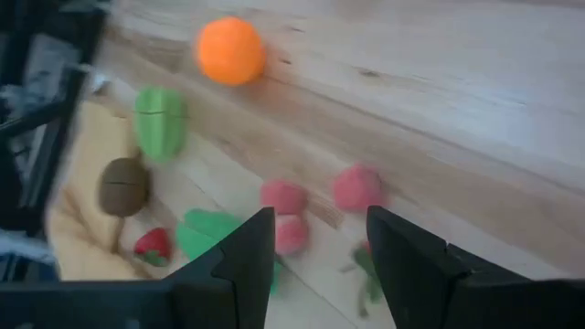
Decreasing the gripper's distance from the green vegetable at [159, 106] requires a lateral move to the left.
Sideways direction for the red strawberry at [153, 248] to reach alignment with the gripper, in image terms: right.
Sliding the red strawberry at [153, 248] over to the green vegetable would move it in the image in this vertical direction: up.
